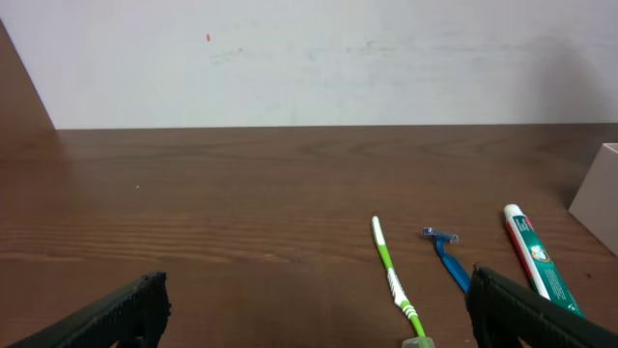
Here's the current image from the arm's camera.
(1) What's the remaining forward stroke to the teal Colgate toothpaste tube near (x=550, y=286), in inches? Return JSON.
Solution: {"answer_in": 5.1}
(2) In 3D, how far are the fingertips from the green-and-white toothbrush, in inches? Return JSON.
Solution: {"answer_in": 8.1}
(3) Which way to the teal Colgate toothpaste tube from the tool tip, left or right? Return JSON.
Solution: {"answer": "right"}
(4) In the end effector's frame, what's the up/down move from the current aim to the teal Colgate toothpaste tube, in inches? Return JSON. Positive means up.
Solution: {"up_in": -5.3}
